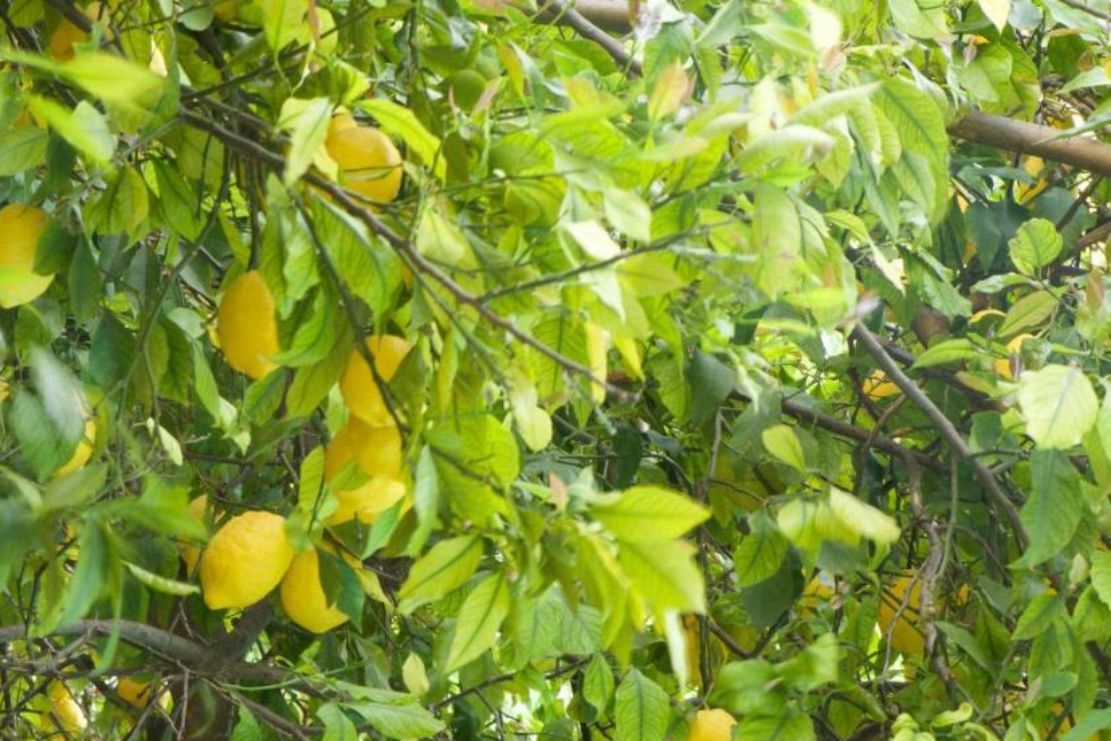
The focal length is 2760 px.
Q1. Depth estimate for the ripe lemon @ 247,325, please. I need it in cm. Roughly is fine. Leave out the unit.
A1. 226

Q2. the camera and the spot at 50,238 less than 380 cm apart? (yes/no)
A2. Yes

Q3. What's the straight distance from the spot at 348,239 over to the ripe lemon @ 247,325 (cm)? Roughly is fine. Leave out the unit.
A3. 29

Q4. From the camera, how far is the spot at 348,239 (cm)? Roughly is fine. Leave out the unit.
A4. 198

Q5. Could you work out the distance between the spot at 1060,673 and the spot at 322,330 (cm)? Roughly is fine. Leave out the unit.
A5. 108

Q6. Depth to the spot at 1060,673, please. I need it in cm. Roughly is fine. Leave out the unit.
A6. 275

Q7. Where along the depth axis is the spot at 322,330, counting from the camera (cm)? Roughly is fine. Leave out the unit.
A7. 204

